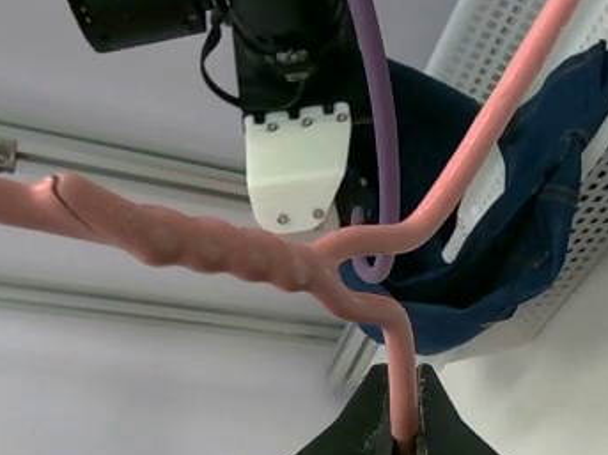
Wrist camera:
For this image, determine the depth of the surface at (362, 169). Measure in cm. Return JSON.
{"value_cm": 38.5}
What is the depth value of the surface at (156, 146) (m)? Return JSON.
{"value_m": 0.728}
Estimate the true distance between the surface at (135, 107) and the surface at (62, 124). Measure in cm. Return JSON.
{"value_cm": 8.2}
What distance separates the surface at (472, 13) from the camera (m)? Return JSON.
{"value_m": 0.604}
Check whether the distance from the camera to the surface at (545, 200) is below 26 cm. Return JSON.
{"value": false}
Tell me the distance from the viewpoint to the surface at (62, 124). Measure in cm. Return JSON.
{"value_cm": 70.5}
